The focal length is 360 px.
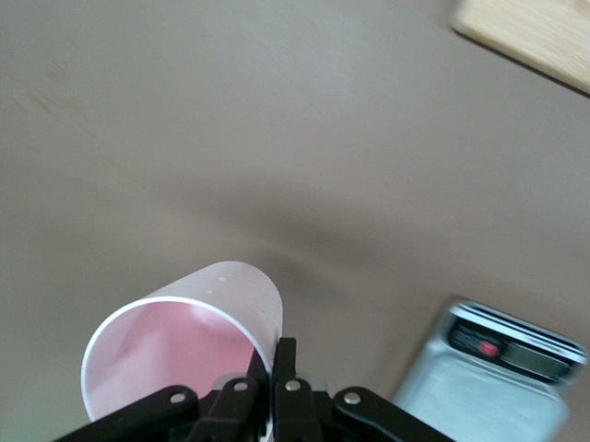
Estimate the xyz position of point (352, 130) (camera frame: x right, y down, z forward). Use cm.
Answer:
(4.7, -8.1, 30.4)

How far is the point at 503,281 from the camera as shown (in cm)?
33.9

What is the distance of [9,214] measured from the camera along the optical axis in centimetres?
33.0

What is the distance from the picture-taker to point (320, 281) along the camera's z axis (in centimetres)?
34.3

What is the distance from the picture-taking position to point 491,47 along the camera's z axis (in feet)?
0.92

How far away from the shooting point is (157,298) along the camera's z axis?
0.460 ft

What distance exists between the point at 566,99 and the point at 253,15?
0.872 feet

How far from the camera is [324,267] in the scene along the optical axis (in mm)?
339

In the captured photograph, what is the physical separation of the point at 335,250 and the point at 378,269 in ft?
0.15

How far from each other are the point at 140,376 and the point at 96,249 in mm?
210

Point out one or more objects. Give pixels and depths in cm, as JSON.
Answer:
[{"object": "pale pink plastic tumbler", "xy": [184, 345], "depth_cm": 20.6}]

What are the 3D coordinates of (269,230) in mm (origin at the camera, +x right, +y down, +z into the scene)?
(-26, 5, 330)

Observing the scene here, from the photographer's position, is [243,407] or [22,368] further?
[22,368]

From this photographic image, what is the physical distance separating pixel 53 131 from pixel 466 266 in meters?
0.39

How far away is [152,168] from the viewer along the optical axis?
0.32 metres

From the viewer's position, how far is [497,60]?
28.6 cm

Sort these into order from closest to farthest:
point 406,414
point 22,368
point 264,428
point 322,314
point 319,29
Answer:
point 406,414, point 264,428, point 319,29, point 322,314, point 22,368

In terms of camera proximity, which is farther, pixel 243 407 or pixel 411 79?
pixel 411 79
